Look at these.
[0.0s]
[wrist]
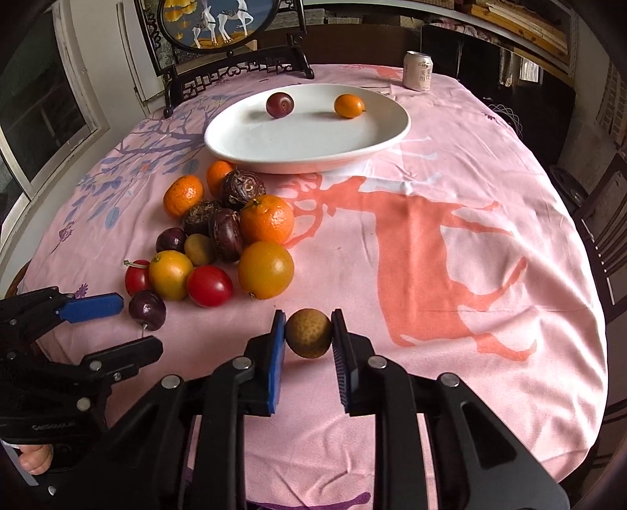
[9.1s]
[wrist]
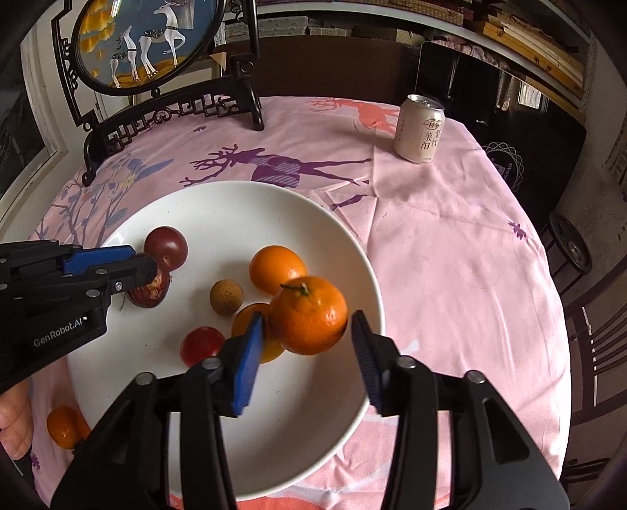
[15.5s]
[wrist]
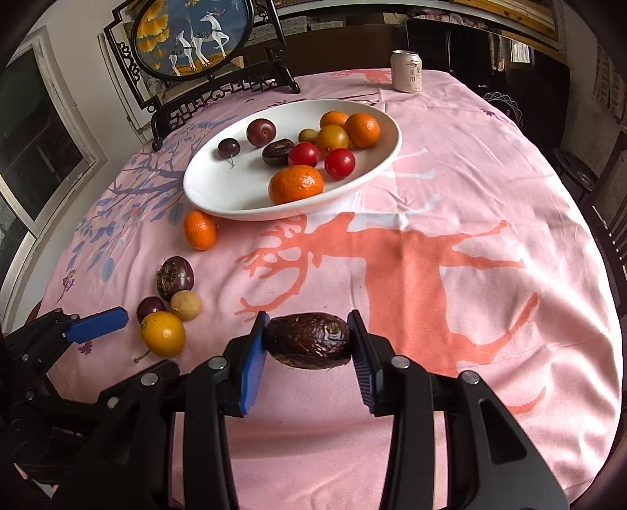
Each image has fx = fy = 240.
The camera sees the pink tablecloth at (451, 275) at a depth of 5.9 inches.
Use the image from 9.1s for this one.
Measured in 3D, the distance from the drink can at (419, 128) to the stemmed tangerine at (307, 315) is 11.3 inches.
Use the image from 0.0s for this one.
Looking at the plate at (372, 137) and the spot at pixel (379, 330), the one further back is the plate at (372, 137).
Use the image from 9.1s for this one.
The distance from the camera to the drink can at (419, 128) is 10.2 inches.
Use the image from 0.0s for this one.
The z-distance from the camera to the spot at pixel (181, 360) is 5.3 inches.
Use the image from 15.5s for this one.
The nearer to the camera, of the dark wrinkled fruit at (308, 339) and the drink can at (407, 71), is the dark wrinkled fruit.
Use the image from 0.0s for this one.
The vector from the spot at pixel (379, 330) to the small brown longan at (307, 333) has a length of 2.2 inches.
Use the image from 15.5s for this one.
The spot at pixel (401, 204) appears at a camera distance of 7.9 inches.
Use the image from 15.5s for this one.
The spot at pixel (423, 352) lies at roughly 5.1 inches from the camera.
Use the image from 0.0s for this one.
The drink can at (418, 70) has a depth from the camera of 14.0 inches.
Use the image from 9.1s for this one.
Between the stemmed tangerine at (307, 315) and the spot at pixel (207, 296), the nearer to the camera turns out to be the stemmed tangerine at (307, 315).
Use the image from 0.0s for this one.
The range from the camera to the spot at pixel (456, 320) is 5.3 inches.
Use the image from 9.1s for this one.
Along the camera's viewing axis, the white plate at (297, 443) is 4.2 inches out.
